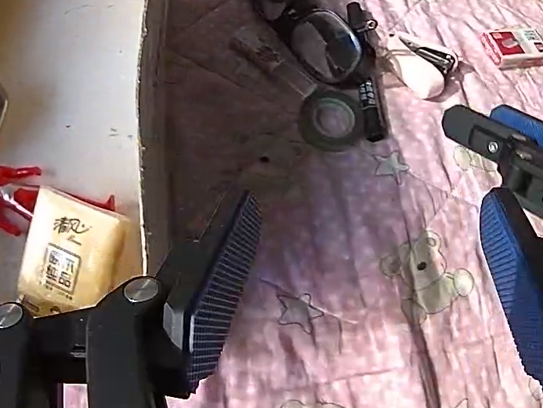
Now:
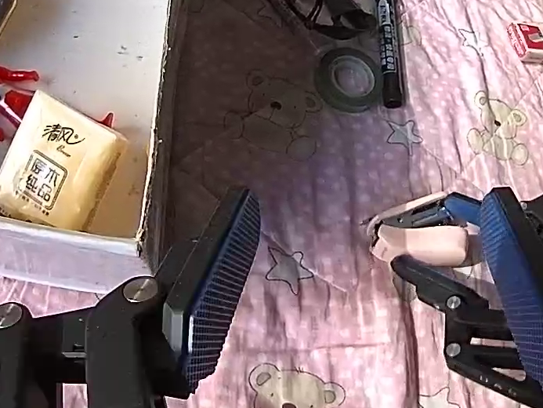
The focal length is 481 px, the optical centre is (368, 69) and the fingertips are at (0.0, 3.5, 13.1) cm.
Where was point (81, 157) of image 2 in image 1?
[91, 243]
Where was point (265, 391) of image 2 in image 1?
out of view
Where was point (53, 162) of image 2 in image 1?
[67, 251]
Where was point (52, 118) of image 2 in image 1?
[59, 212]
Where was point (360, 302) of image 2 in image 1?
[371, 331]
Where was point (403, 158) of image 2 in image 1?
[393, 188]
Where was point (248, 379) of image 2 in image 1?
out of view
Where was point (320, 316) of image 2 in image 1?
[335, 350]
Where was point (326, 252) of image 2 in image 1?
[332, 290]
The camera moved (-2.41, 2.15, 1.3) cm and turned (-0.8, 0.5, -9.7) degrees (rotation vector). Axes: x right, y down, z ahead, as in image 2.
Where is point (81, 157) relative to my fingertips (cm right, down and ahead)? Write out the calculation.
Match in image 1: (91, 243)
Lens distortion: too large to triangulate
Depth by eye ≈ 19.2 cm
Right of the camera ≈ -13.3 cm
Down from the camera ≈ 4.1 cm
Offset = (right, down, depth) - fingertips = (-13.3, 4.1, 19.2) - (0.0, 3.5, 13.1) = (-13.3, 0.6, 6.1) cm
Would closing now pinch that exact spot? no
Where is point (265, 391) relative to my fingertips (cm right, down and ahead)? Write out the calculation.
Match in image 1: out of view, so can't triangulate
Depth by eye ≈ 21.3 cm
Right of the camera ≈ -5.6 cm
Down from the camera ≈ 17.4 cm
Offset = (right, down, depth) - fingertips = (-5.6, 17.4, 21.3) - (0.0, 3.5, 13.1) = (-5.6, 13.9, 8.2) cm
Would closing now pinch that exact spot? no
